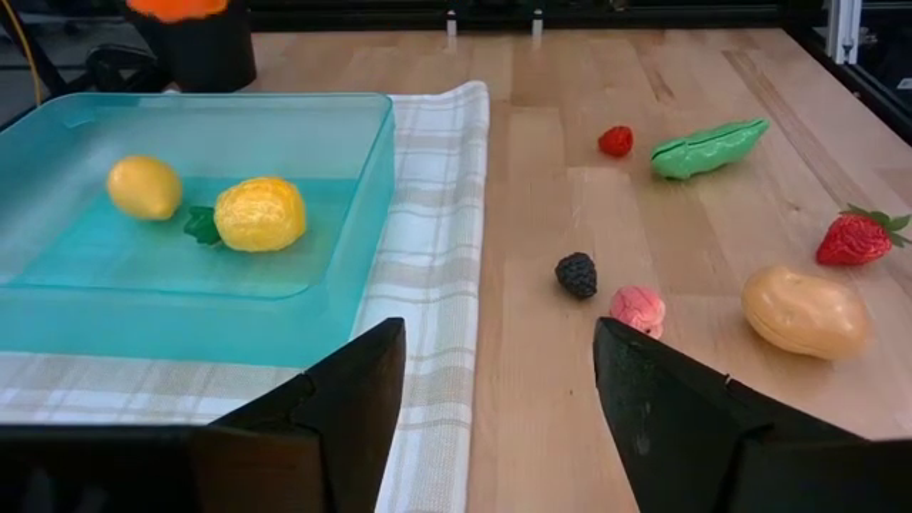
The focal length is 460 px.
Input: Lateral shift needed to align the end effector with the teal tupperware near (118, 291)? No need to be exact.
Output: 0.16 m to the left, roughly.
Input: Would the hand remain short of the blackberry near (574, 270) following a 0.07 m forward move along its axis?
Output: yes
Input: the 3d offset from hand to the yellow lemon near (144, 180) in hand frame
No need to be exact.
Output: It's 0.22 m to the left, 0.00 m up and 0.21 m forward.
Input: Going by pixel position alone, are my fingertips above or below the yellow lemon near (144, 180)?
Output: The fingertips appear below the yellow lemon near (144, 180) in the shot.
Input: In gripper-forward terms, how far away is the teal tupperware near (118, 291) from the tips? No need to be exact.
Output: Approx. 0.09 m.
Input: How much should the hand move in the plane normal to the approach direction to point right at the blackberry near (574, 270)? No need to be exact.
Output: The in-plane displacement from the gripper axis to the blackberry near (574, 270) amounts to 0.05 m to the right and 0.04 m down.
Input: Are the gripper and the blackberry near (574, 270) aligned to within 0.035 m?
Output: no
